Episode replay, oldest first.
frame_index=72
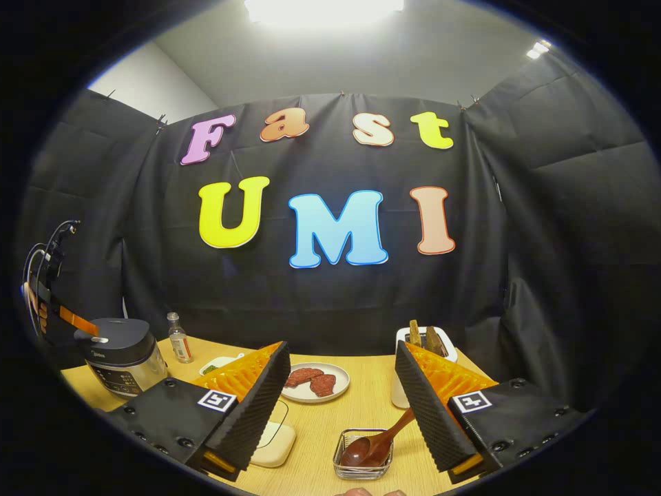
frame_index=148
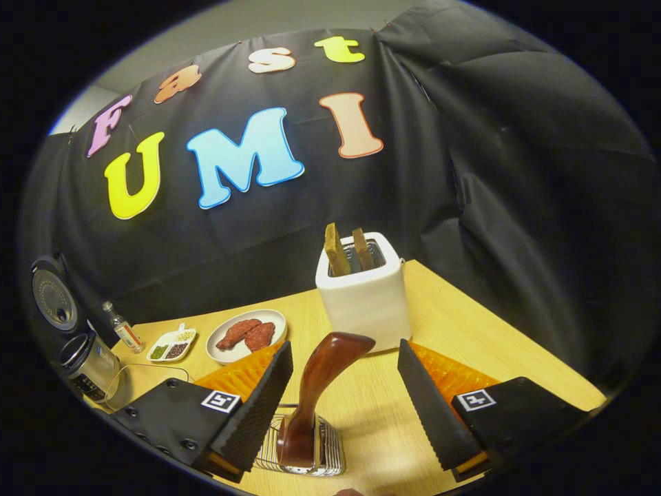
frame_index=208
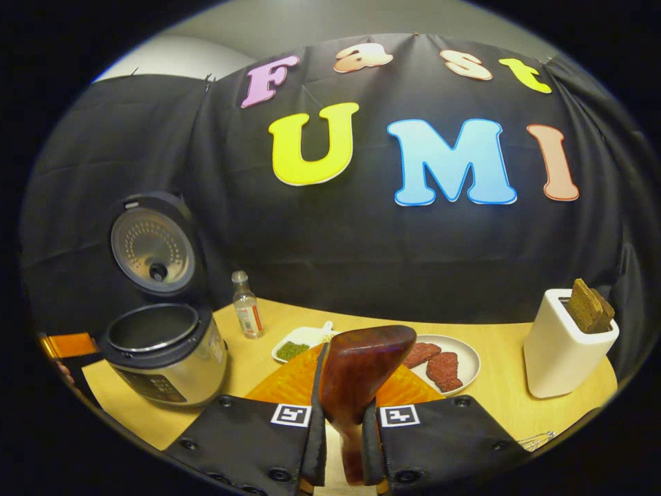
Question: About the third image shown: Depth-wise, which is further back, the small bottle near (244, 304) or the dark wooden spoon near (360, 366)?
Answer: The small bottle.

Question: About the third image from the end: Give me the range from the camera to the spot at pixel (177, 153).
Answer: 0.823m.

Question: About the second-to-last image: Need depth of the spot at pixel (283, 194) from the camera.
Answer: 0.654m.

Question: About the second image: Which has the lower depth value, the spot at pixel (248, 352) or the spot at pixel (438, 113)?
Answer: The spot at pixel (248, 352).

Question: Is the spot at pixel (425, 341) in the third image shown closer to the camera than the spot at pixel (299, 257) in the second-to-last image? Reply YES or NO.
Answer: YES.

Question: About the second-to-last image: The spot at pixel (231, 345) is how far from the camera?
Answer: 0.408m.

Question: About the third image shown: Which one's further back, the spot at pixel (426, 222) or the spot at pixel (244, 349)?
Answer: The spot at pixel (426, 222).

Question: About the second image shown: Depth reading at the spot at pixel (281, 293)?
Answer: 0.710m.

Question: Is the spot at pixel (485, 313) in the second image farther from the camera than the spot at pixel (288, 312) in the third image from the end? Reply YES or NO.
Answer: NO.

